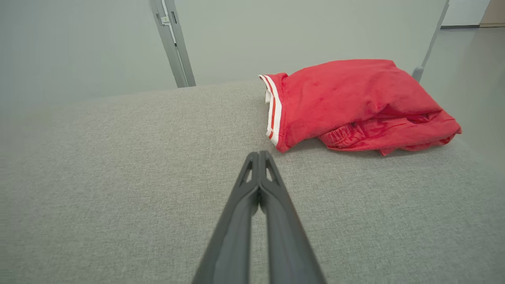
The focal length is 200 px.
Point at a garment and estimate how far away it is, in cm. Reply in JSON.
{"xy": [355, 103], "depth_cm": 23.5}
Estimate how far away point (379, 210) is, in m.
0.183
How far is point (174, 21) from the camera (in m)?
0.645
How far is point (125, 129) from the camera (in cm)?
30.9
